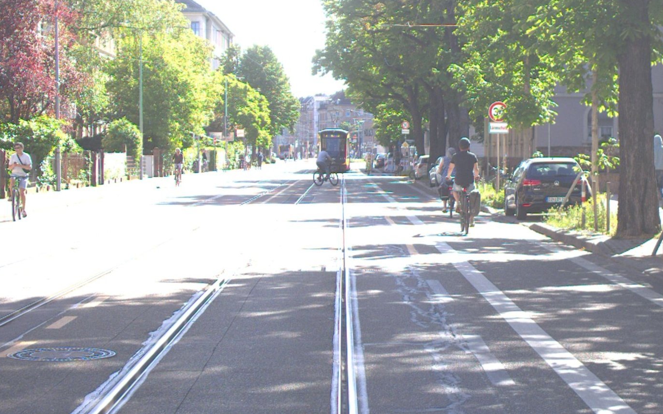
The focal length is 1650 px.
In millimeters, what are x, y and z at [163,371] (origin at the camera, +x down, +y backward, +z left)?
(1115, -11328, 1152)

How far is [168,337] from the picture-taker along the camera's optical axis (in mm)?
13551

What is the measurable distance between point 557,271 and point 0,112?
5278 centimetres

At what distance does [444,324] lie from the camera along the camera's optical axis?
14.3m

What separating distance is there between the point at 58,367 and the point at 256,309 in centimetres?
428

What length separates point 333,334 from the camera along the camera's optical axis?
528 inches

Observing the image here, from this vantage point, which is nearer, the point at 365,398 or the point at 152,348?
the point at 365,398

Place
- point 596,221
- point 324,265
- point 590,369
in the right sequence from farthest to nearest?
point 596,221
point 324,265
point 590,369

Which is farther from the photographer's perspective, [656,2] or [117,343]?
[656,2]

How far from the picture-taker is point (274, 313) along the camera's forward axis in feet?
49.6

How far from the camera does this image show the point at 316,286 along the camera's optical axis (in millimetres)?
18066

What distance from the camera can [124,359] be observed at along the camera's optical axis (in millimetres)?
11975

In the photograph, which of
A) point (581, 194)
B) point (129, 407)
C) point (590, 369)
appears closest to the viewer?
point (129, 407)

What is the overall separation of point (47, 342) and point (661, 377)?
4.75 metres

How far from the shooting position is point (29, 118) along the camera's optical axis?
6335 cm

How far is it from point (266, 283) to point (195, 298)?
2036 millimetres

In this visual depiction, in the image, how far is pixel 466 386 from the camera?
10788 millimetres

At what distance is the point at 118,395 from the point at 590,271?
11.6 meters

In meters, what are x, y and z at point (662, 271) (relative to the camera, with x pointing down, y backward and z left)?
(0.82, -21.05, -4.23)

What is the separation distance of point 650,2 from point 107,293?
12.4 m

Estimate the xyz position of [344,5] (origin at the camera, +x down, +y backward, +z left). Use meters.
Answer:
(-8.64, -70.85, -0.54)

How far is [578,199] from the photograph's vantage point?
1497 inches

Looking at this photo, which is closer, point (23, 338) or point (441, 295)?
point (23, 338)
